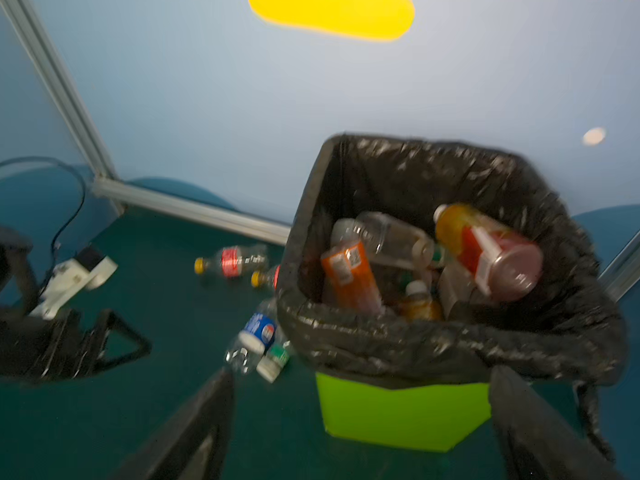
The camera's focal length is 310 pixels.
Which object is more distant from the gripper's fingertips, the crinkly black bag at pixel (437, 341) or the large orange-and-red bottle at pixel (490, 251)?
The large orange-and-red bottle
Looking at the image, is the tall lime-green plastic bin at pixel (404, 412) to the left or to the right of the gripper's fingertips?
Right
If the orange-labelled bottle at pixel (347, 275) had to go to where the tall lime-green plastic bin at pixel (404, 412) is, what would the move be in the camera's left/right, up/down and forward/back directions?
2.9 inches right, 7.0 inches down, 1.7 inches forward
